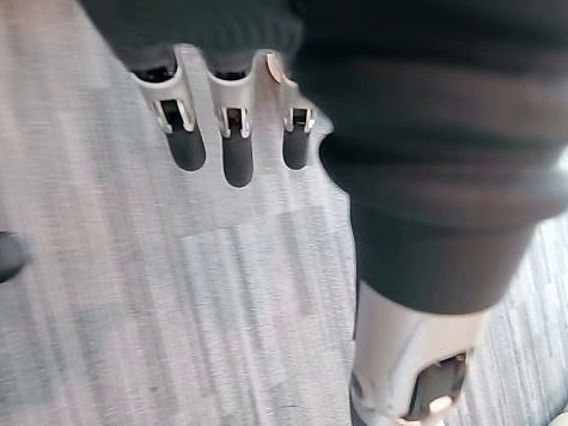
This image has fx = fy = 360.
Depth of pixel [85, 330] from the viewer?
A. 25.8 cm
B. 52.9 cm
B
Depth of pixel [159, 260] from the viewer?
A. 33.3 cm
B. 59.6 cm
C. 18.6 cm
D. 106.6 cm
B
Depth of pixel [93, 127] from the viewer?
A. 57.3 cm
B. 29.0 cm
A
